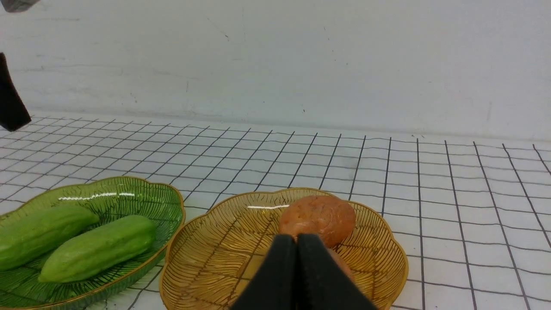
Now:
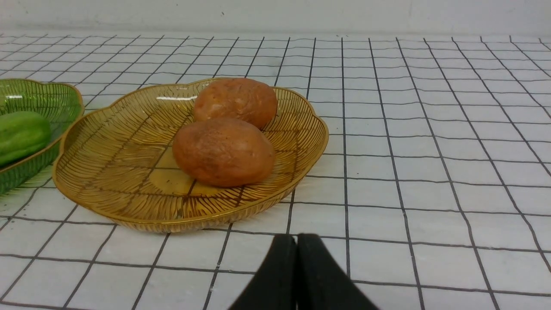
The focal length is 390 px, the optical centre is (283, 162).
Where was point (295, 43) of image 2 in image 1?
[371, 142]
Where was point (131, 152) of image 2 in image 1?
[221, 258]
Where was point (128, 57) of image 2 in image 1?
[219, 151]
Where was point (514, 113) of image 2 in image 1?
out of view
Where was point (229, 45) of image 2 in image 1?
[308, 141]
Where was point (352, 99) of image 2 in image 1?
[429, 213]
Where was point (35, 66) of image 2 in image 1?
[140, 156]
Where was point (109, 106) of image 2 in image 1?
[206, 214]
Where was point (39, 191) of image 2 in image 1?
[143, 294]
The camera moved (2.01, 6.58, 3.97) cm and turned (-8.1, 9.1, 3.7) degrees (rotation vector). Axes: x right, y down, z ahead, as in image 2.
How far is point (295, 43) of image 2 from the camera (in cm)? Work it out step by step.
Same point in image 1: (371, 142)
Lens distortion: small
Corrected for the turn = (371, 142) rotated by (8.1, -9.1, -3.7) degrees = (305, 83)
Shift in y = 83 - 43 = 40 px
Pixels from centre = 83 - 162 = -79 px
Depth = (focal length * move down - pixels from centre * move ahead) / shift = (390 * 6.58 - (-79) * 3.97) / 40 = (2566.2 - (-313.63)) / 40 = 2879.83 / 40 = 72.0 cm
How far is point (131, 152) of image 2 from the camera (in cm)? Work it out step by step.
Same point in image 1: (221, 258)
Lens distortion: small
Corrected for the turn = (221, 258) rotated by (8.1, -9.1, -3.7) degrees = (162, 209)
Shift in y = 209 - 152 = 57 px
Pixels from centre = 209 - 162 = 47 px
Depth = (focal length * move down - pixels from centre * move ahead) / shift = (390 * 6.58 - 47 * 3.97) / 57 = (2566.2 - 186.59) / 57 = 2379.61 / 57 = 41.7 cm
